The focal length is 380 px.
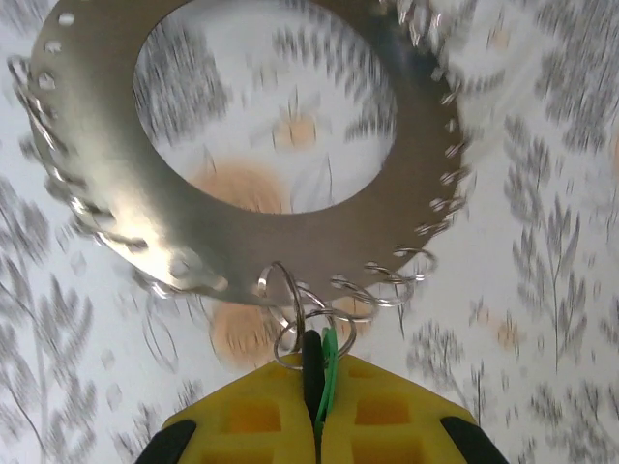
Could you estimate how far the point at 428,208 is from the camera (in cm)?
15.3

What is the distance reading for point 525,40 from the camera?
16.7cm

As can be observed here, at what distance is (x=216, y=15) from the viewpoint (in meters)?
0.142

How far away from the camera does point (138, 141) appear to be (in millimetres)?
131

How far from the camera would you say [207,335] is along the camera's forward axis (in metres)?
0.136

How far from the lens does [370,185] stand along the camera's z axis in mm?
149

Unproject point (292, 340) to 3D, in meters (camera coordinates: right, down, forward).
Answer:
(-0.007, 0.041, 0.141)

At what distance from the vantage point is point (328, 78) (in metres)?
0.149

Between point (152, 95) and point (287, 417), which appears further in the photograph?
point (152, 95)

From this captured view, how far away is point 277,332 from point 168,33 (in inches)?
4.63

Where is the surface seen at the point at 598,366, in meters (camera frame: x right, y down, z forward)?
(0.127, 0.060, 0.166)

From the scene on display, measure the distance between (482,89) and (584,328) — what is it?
0.376 feet

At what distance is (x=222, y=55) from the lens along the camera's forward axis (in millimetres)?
142

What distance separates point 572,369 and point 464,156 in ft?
0.344

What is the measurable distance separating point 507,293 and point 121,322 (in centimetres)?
15.2

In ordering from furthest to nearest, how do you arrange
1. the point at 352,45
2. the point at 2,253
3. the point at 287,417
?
the point at 352,45
the point at 2,253
the point at 287,417

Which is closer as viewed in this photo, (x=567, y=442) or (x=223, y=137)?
(x=223, y=137)
